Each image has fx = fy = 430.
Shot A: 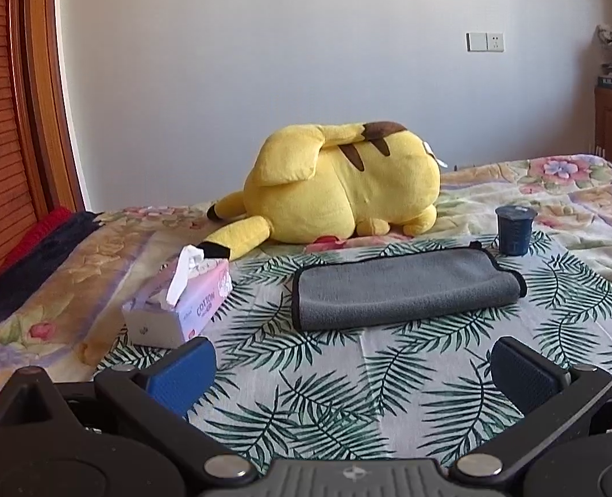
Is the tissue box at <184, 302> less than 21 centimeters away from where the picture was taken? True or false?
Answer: false
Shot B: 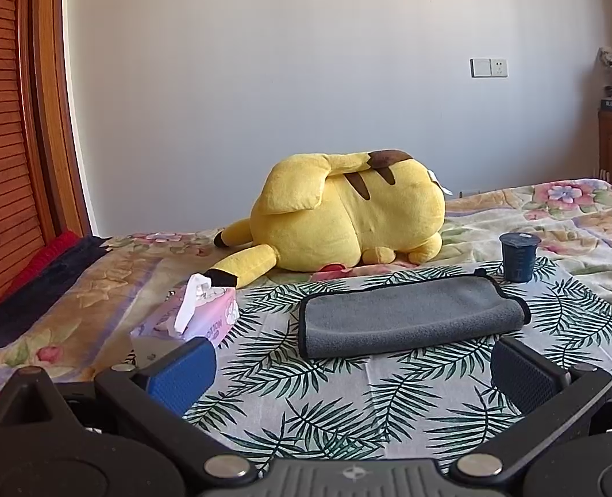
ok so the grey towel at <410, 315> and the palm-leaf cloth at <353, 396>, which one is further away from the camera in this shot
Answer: the grey towel
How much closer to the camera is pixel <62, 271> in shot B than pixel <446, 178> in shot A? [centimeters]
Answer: 22.7 centimeters
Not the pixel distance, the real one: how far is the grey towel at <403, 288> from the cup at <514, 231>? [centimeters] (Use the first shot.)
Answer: around 20.9 centimeters
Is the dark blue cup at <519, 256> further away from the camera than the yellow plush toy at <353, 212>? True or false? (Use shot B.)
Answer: false
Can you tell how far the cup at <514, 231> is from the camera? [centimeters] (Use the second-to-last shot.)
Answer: around 59.4 centimeters
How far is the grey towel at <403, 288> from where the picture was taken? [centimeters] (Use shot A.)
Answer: around 54.3 centimeters
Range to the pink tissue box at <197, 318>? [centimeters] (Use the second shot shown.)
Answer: around 51.7 centimeters
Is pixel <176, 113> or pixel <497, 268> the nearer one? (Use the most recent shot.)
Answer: pixel <497, 268>
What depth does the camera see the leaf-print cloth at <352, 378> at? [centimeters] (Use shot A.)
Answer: around 40.6 centimeters
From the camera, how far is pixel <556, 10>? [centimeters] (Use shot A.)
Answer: around 145.7 centimeters
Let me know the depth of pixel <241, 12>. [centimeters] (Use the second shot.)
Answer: around 159.7 centimeters
